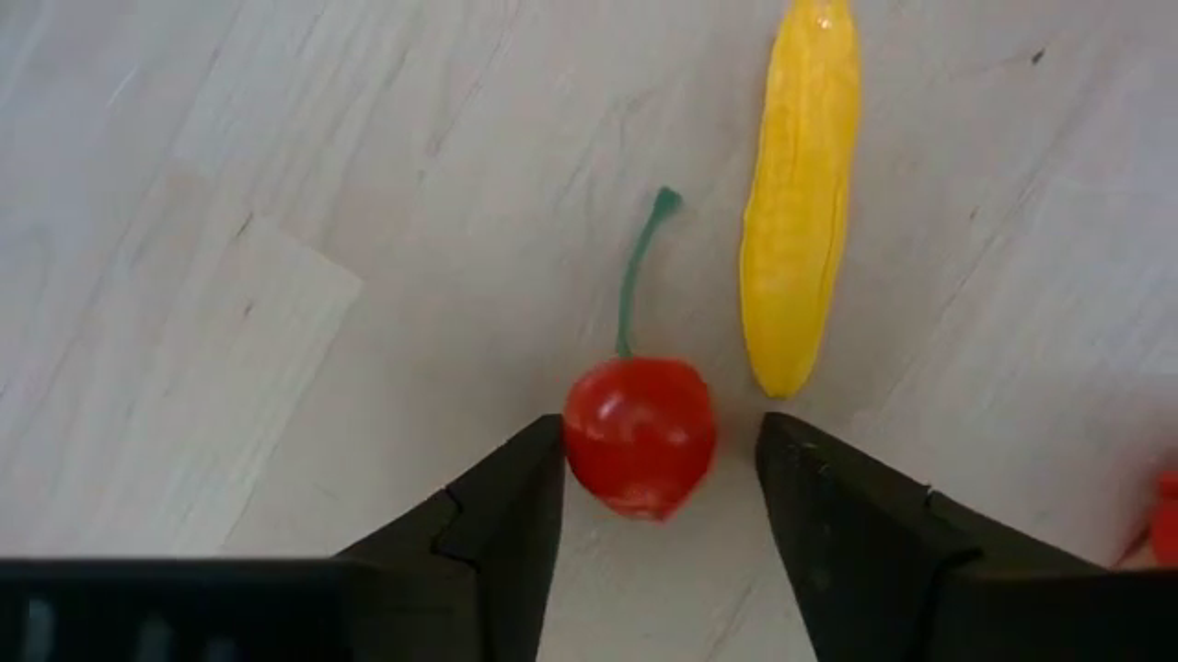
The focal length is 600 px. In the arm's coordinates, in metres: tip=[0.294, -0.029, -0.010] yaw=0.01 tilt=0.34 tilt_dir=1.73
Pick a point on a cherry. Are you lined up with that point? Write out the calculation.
Cherry: pixel (639, 422)
Going straight down, the gripper lands at: (649, 440)
Error right in the image ~ -0.002 m
Error up in the image ~ 0.007 m
Image right, in the arm's axes = (cos(yaw), sin(yaw)) = (cos(0.01), sin(0.01)) = (1.000, 0.010)
Image up, in the arm's axes = (-sin(yaw), cos(yaw)) = (-0.010, 1.000)
Move = error right * image right + error up * image up = -0.002 * (1.000, 0.010) + 0.007 * (-0.010, 1.000) = (-0.002, 0.007) m
Target = tip + move = (0.294, -0.029) + (-0.002, 0.007) = (0.292, -0.022) m
Length of the move = sqrt((-0.002)**2 + 0.007**2) = 0.007 m
Lined up (within 0.02 m)? 0.007 < 0.02, so yes
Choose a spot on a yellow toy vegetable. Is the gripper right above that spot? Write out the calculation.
Yellow toy vegetable: pixel (796, 214)
Going straight down, the gripper lands at: (649, 440)
Error right in the image ~ 0.023 m
Error up in the image ~ 0.039 m
Image right, in the arm's axes = (cos(yaw), sin(yaw)) = (cos(0.01), sin(0.01)) = (1.000, 0.010)
Image up, in the arm's axes = (-sin(yaw), cos(yaw)) = (-0.010, 1.000)
Move = error right * image right + error up * image up = 0.023 * (1.000, 0.010) + 0.039 * (-0.010, 1.000) = (0.023, 0.039) m
Target = tip + move = (0.294, -0.029) + (0.023, 0.039) = (0.317, 0.010) m
Length of the move = sqrt(0.023**2 + 0.039**2) = 0.045 m
Lined up (within 0.02 m)? 0.045 >= 0.02, so no
